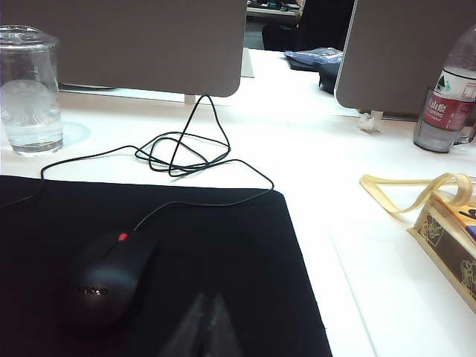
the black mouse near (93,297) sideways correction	9.9 cm left
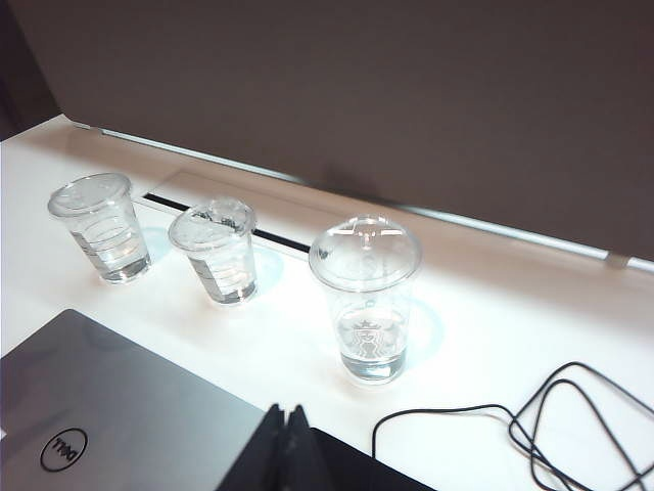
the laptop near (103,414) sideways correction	21.1 cm left
